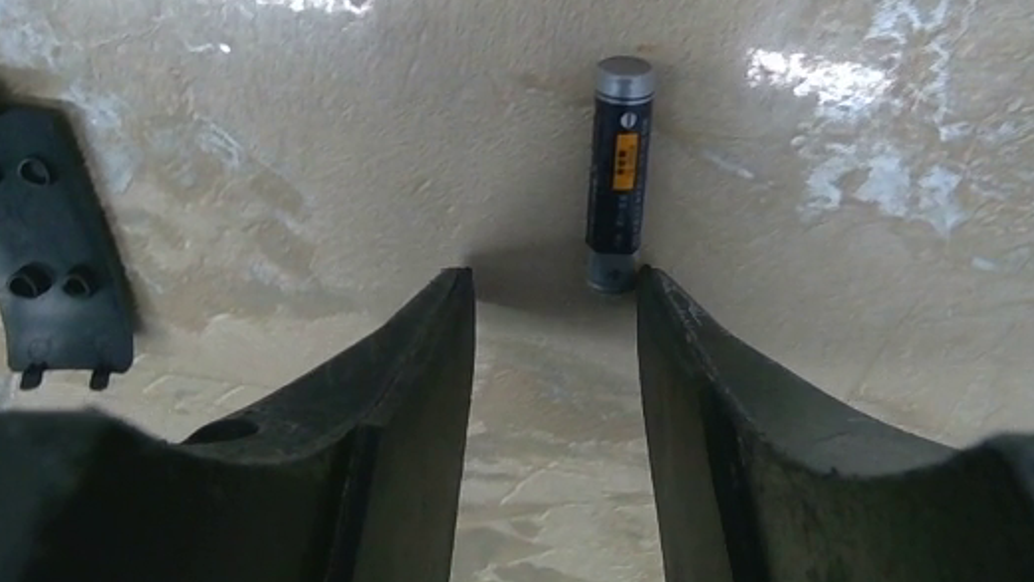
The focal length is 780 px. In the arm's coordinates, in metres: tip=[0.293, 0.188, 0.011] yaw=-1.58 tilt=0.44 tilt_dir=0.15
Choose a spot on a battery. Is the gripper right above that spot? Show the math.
Battery: at (628, 80)
Where the gripper would land: (555, 277)
Offset right in the image ≈ 0.013 m
Offset up in the image ≈ 0.043 m
Image right, in the arm's axes = (cos(yaw), sin(yaw)) = (cos(-1.58), sin(-1.58)) = (-0.009, -1.000)
Image up, in the arm's axes = (-sin(yaw), cos(yaw)) = (1.000, -0.009)
Move = offset right × image right + offset up × image up = 0.013 × (-0.009, -1.000) + 0.043 × (1.000, -0.009) = (0.043, -0.013) m
New position = tip + move = (0.293, 0.188) + (0.043, -0.013) = (0.336, 0.175) m
Length of the move = √(0.043² + (-0.013)²) = 0.045 m
Lined up (within 0.02 m)? 0.045 ≥ 0.02, so no
